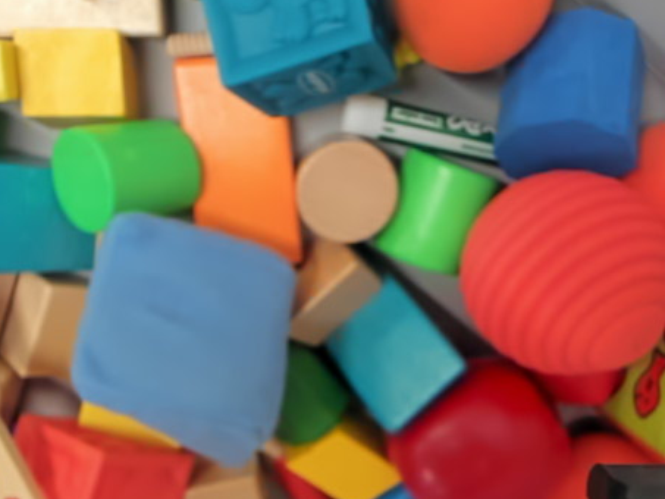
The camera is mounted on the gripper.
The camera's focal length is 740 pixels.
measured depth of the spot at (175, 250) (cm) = 28
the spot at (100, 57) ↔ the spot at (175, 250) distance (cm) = 9
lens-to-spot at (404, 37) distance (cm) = 30
